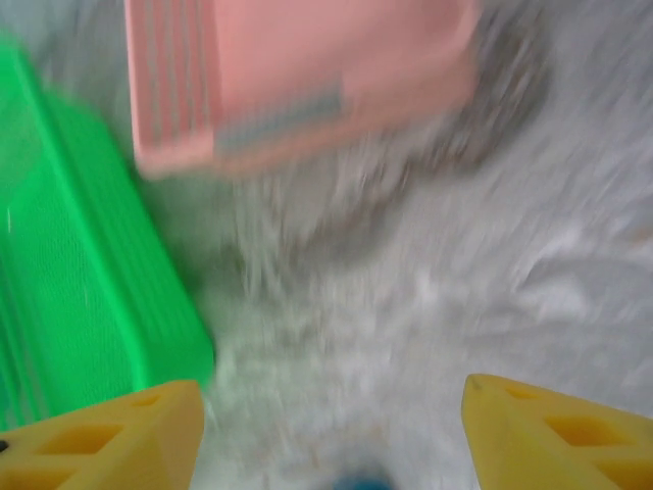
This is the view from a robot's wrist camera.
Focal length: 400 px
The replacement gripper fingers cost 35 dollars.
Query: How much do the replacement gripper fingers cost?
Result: They cost 35 dollars.
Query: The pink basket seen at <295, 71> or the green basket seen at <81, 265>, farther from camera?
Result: The green basket.
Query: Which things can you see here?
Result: There is a green basket, a pink basket, a small blue object at the bottom edge, and two yellow gripper fingers over a mottled grey surface.
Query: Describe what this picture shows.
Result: A blurry close view from a gripper with yellow fingers shows brightly coloured containers resting on a grey, mottled surface.
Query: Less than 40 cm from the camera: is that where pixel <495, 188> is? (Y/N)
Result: Y.
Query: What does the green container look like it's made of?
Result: It looks like it's made of plastic.
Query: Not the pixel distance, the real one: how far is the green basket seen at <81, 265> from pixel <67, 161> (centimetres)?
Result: 16.1 cm.
